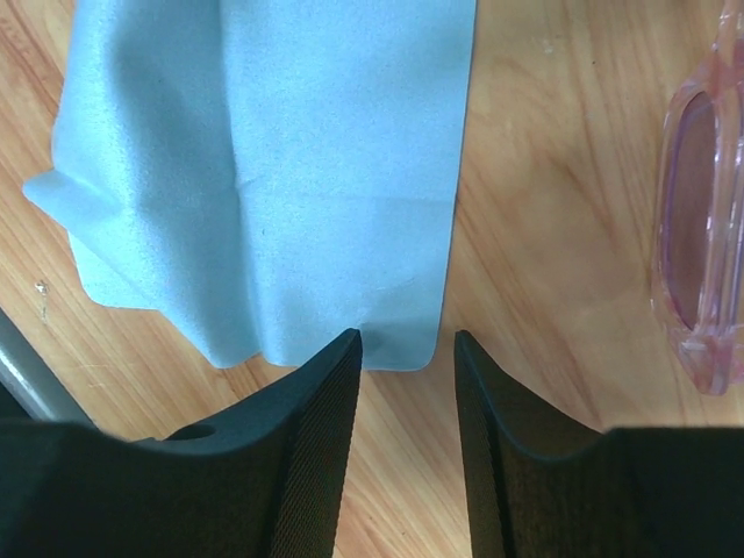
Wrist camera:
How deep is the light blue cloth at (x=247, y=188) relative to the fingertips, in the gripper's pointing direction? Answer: 1 inch.
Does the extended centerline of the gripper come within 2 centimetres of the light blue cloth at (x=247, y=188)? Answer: No.
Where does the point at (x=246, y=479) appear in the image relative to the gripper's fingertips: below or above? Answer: In the image, the point at (x=246, y=479) is below the gripper's fingertips.
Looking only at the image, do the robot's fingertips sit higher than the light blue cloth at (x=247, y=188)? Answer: No.
